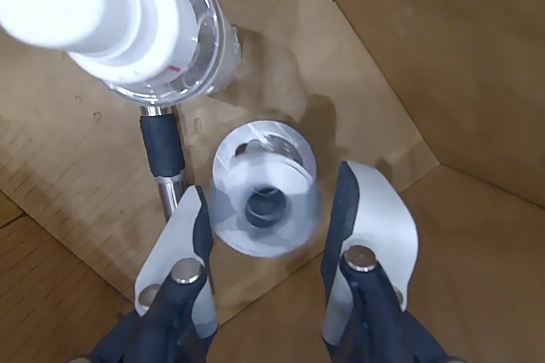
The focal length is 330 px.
Keeping the cardboard box near x=466, y=21 where it is, which way must the small round silvery spool near x=266, y=211 be moved to reach it, right or left?
Answer:
Right
is a 8 centimeters opening between the fingers wide enough for the small round silvery spool near x=266, y=211?
Answer:
Yes
With respect to the small round silvery spool near x=266, y=211, where is the cardboard box near x=466, y=21 in depth from the camera: closer or farther?
Answer:
Closer
Looking from the cardboard box near x=466, y=21 in the image, is the small round silvery spool near x=266, y=211 up or down?
Answer:
Down
